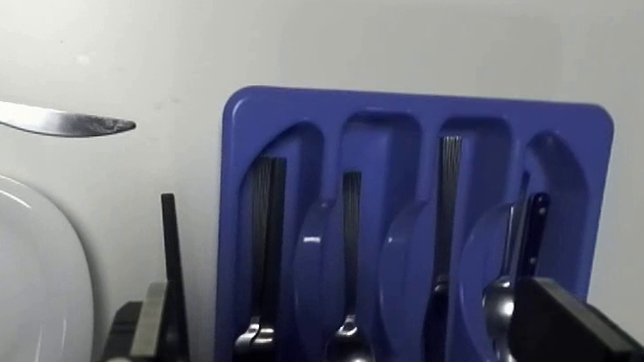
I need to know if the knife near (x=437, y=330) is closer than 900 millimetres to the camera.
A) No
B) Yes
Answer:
B) Yes
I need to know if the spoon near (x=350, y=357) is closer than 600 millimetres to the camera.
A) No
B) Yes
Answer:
B) Yes
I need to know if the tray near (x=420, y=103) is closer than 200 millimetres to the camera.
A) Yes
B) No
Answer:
B) No
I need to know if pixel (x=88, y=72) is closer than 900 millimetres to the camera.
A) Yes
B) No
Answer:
A) Yes
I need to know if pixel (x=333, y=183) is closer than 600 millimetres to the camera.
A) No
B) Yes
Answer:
B) Yes
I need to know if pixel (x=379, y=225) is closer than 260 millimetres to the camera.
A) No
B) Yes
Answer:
A) No
